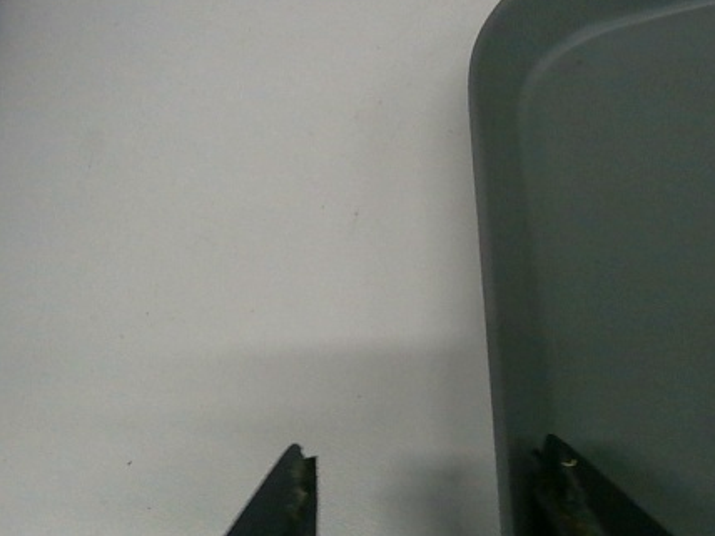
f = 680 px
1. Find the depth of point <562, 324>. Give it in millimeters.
119
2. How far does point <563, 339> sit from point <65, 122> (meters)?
0.161
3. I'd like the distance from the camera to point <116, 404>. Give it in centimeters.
14.9
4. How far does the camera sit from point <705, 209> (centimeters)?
12.2
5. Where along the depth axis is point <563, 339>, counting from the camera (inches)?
4.6
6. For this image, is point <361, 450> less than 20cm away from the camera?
Yes.
